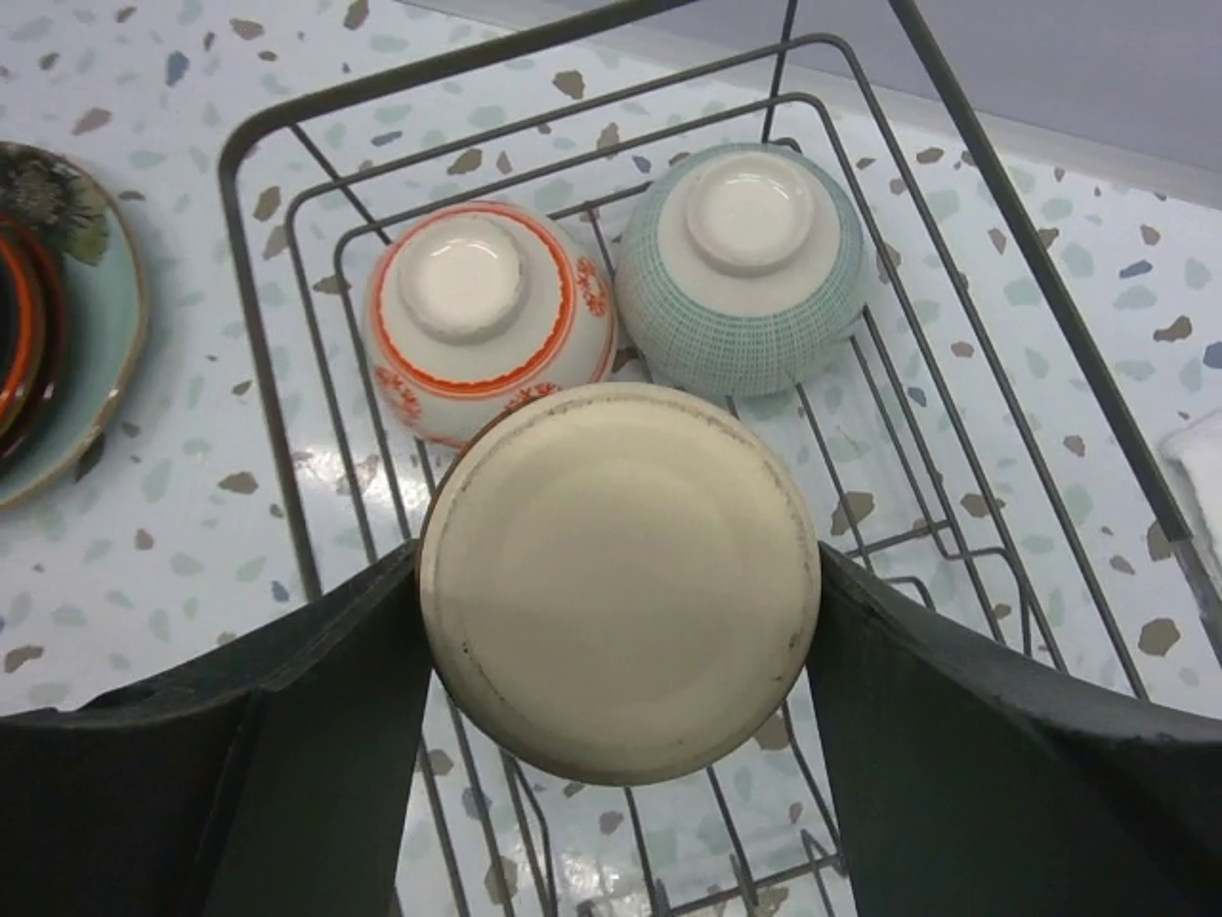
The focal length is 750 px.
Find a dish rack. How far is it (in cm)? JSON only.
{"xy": [384, 488], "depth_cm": 35.3}
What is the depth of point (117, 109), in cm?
40.2
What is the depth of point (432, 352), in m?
0.287
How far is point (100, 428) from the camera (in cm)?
34.1
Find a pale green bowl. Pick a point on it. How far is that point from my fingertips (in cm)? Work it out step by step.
Where the fingertips would meet: at (619, 560), depth ≈ 14.9 cm
Pale green bowl: at (715, 352), depth ≈ 29.9 cm
Forward = object depth - fingertip depth = 29.9 - 14.9 = 15.0 cm
Right of the fingertips ≈ 3.7 cm
Down from the fingertips ≈ -6.5 cm
Straight-line distance = √(forward² + right² + down²) = √(15.0² + 3.7² + (-6.5)²) = 16.8 cm
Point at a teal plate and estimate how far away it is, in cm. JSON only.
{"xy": [48, 191], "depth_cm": 37.5}
